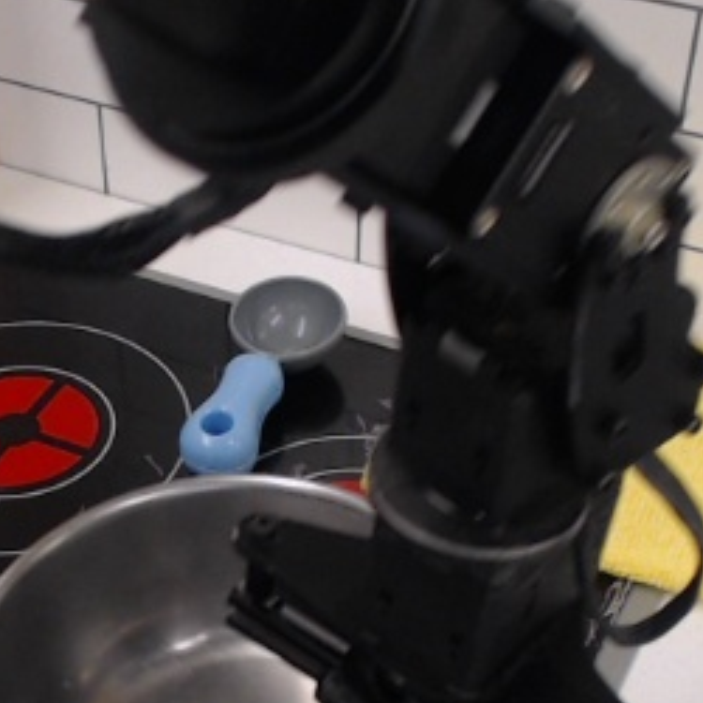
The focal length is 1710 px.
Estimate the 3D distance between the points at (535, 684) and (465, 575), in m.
0.04
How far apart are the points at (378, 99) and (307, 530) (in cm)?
18.3
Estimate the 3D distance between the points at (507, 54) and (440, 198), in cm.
2.1
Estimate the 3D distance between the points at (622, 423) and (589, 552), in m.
0.05
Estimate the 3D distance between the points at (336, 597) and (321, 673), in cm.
2.5
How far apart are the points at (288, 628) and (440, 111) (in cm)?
16.9
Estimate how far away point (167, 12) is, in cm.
17.2
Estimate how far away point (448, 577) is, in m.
0.32
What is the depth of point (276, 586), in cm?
37.1
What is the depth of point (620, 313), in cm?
26.6
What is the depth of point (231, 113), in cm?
19.2
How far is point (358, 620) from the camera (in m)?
0.35
